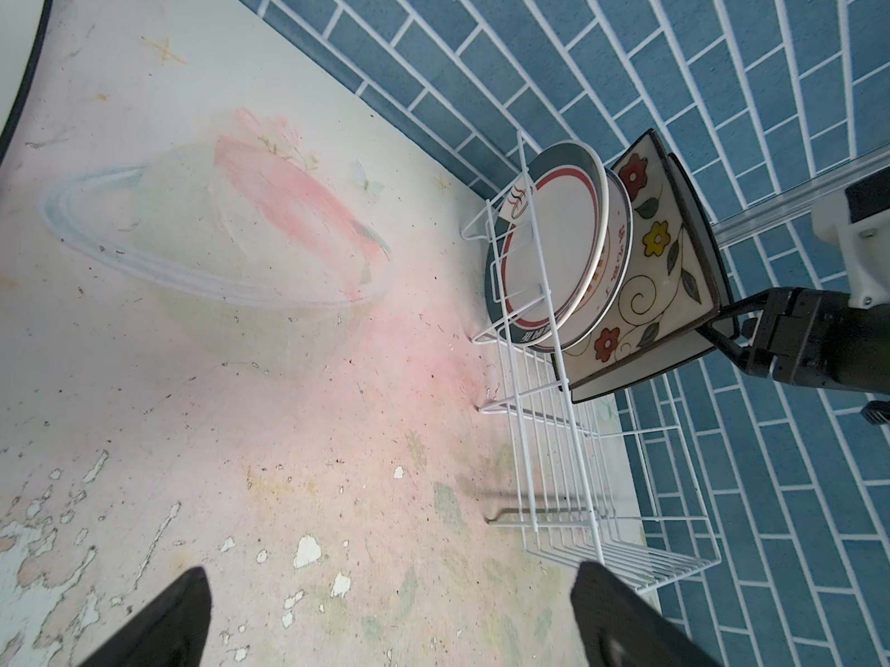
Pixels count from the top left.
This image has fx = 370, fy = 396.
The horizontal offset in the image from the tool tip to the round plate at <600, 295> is 0.197 m right.
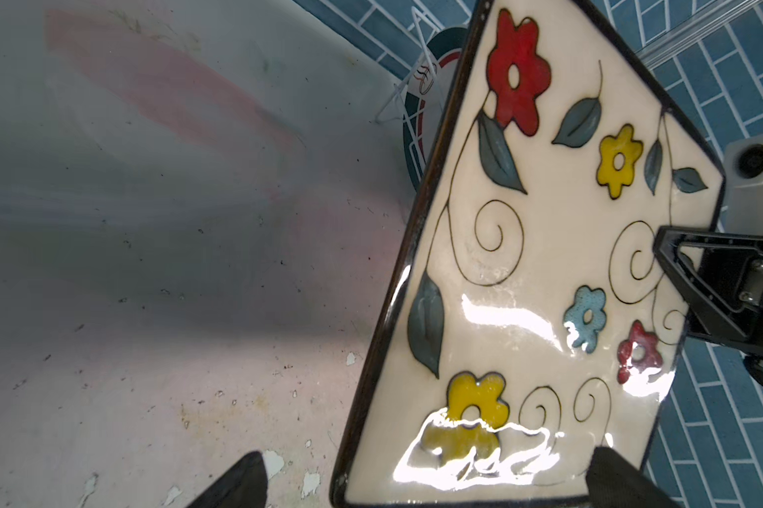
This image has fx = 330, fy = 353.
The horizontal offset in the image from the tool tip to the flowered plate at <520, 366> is 0.042 m right.
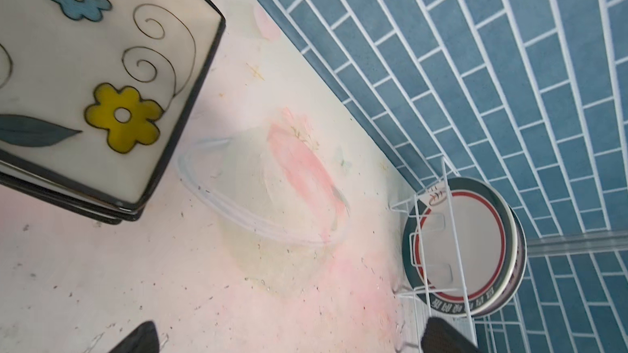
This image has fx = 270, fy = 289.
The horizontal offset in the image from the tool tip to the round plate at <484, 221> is 0.273 m right.
